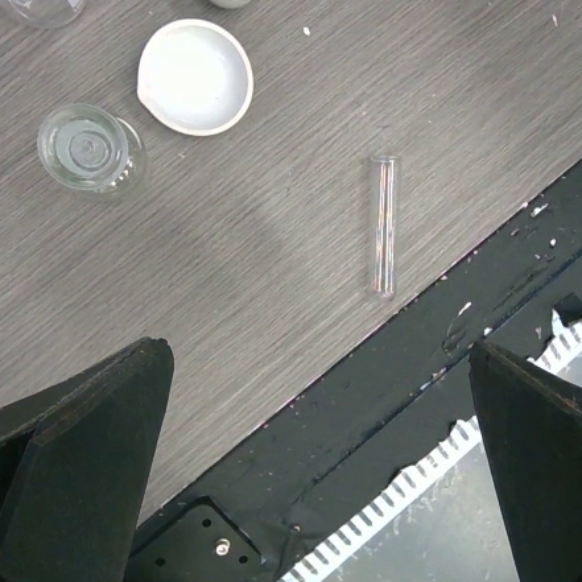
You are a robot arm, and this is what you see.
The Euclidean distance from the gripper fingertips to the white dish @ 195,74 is 227 mm.
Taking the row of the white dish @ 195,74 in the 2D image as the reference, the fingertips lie below it.
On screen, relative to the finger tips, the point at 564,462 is lower.
